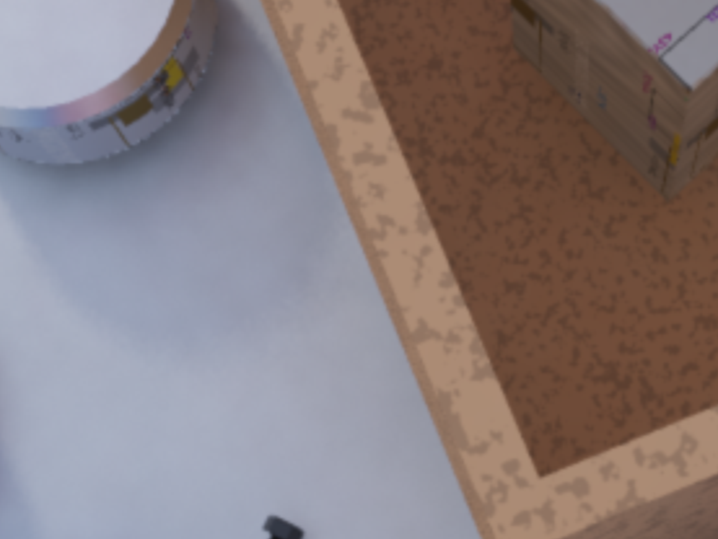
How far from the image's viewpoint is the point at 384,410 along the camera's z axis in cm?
45.0

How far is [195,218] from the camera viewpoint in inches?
18.59

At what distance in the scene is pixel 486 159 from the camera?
0.464 m

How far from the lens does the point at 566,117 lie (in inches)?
18.30

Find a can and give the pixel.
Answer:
(53, 1)

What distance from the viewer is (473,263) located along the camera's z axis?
17.95 inches
